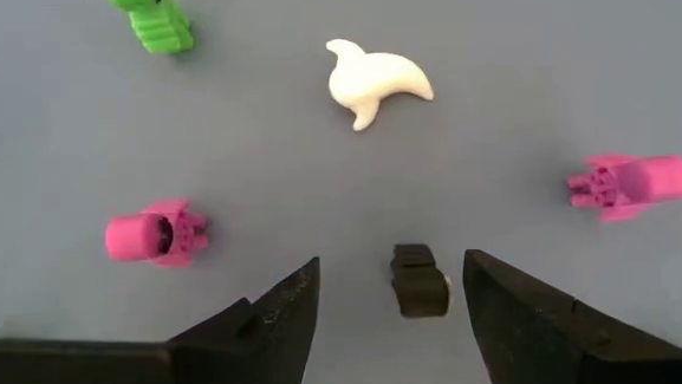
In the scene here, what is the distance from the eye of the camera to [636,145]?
0.397ft

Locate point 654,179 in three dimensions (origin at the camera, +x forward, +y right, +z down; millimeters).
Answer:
(87, 73, -3)

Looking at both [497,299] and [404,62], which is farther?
[404,62]

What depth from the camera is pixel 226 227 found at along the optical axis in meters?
0.119

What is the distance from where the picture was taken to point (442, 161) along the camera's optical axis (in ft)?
0.395

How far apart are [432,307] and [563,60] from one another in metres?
0.090

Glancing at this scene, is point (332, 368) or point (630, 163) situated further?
point (332, 368)

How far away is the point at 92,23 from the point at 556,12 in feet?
0.489

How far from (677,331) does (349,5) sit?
147 millimetres

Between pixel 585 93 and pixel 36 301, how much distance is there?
0.185 metres

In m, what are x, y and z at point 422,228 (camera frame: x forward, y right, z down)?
(0.119, 0.025, 0.012)

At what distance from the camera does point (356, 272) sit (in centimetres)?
11.8

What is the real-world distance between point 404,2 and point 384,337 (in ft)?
0.348

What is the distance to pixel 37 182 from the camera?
0.120 meters

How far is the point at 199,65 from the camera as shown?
12.2 cm

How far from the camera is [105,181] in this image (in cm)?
12.0

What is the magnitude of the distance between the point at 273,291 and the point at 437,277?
1.83 inches

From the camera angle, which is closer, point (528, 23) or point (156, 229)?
point (156, 229)

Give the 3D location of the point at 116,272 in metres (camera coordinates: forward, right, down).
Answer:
(0.118, -0.069, 0.025)

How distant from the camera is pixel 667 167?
0.087 m

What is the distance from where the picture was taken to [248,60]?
122mm
